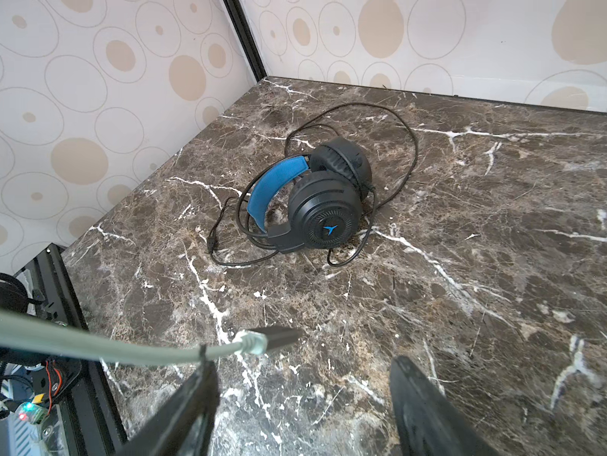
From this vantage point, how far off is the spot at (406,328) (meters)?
0.287
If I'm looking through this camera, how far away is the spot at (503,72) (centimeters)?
43.6
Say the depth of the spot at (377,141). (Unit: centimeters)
47.3
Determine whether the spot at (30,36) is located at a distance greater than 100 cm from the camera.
Nope
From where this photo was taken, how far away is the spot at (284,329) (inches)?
12.1
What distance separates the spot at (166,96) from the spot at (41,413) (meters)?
0.662
